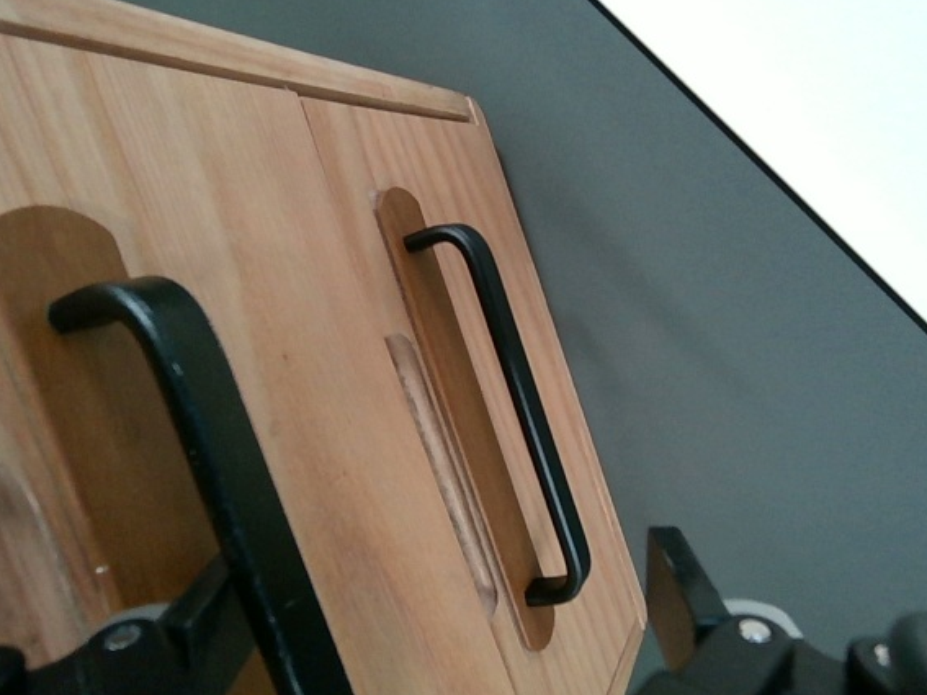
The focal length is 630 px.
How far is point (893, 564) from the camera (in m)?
0.325
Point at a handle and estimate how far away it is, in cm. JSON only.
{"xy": [162, 314], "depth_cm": 11.8}
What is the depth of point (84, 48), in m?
0.155
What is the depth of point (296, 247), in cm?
20.0
